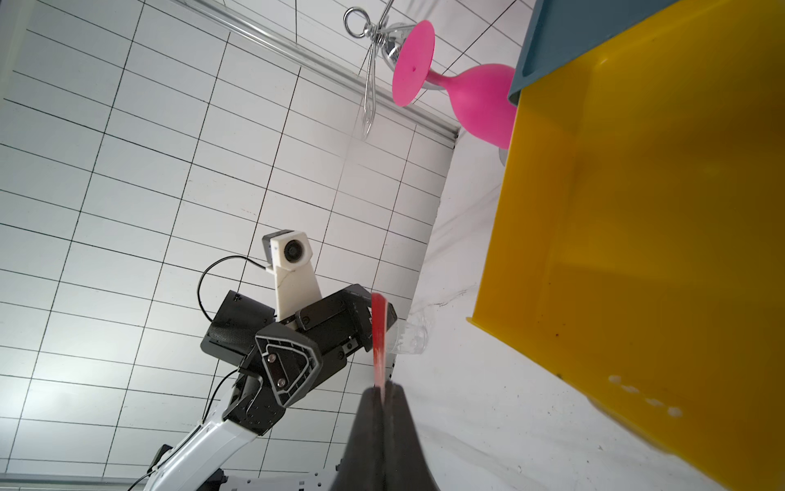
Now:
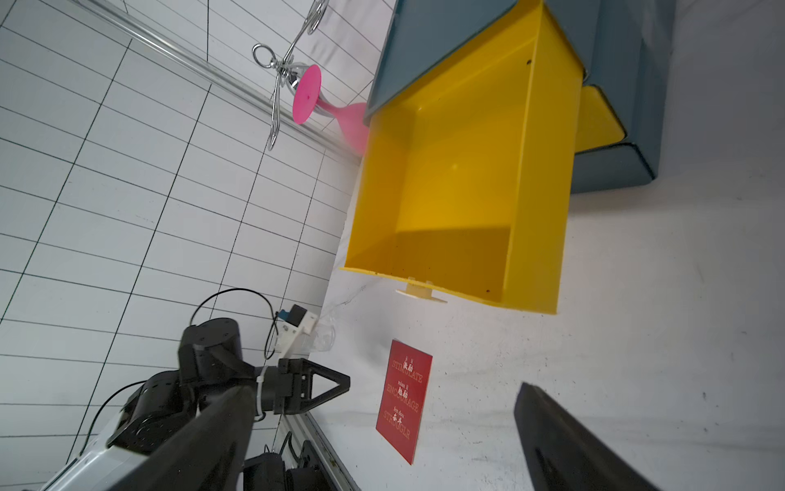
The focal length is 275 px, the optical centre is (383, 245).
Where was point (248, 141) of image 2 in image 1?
[337, 125]
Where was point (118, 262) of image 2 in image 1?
[229, 252]
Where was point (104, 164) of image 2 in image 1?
[214, 161]
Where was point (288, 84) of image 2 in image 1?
[385, 53]
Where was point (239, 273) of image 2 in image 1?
[330, 263]
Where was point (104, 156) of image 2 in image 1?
[214, 154]
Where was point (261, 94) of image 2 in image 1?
[350, 70]
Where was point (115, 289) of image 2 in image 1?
[229, 278]
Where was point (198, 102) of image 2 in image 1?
[289, 89]
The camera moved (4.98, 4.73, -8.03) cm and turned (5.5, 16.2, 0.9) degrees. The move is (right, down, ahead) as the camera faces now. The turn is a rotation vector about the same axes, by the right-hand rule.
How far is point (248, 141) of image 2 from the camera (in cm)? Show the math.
In image 1: (337, 125)
Lens distortion: small, but non-square pixels can throw off triangulation
Depth ≈ 77.6 cm
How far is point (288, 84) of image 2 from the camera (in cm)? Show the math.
In image 1: (385, 53)
Lens distortion: small, but non-square pixels can throw off triangulation
Depth ≈ 45.8 cm
